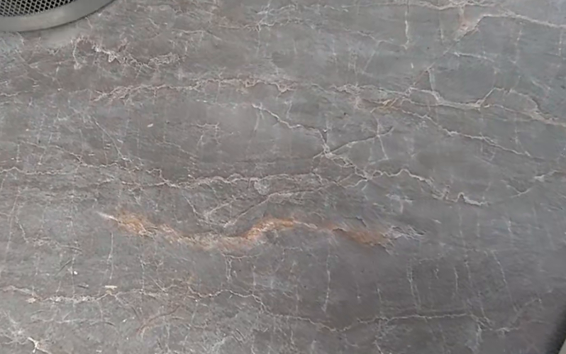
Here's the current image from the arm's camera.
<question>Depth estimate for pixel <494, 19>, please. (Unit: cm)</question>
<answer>37.0 cm</answer>
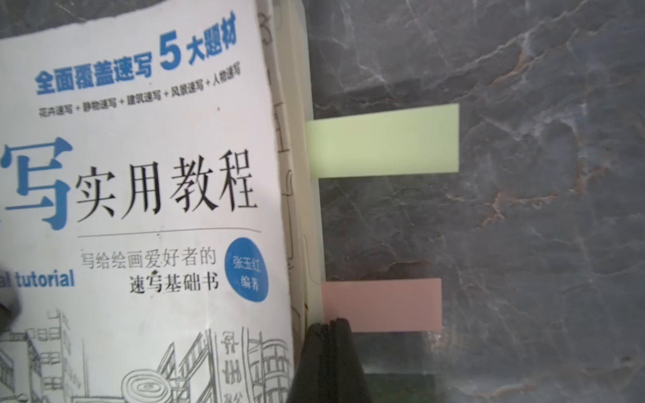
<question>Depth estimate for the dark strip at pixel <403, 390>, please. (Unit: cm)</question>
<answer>10.9 cm</answer>
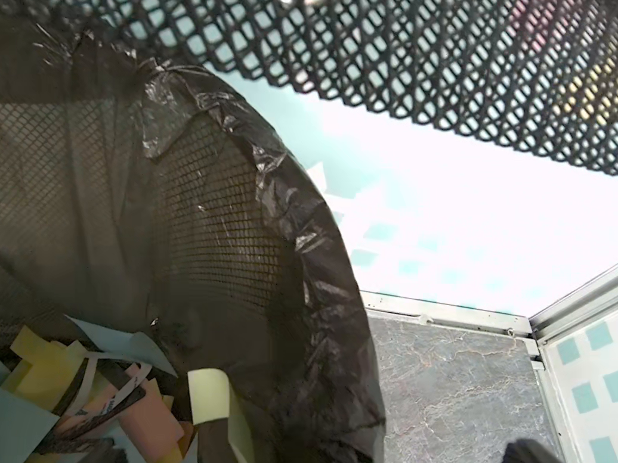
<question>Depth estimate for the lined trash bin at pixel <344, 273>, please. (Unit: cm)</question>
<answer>12.2 cm</answer>
